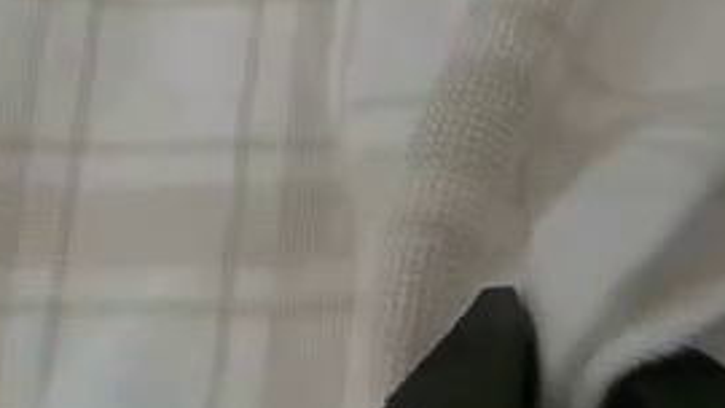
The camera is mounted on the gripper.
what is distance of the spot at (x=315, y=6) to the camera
0.206 m.
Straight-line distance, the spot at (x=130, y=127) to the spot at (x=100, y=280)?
0.036 m.
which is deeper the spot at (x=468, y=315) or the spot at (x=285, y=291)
The spot at (x=285, y=291).
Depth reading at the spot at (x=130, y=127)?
0.210 m.
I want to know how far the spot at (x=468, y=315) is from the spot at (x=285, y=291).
0.099 m.
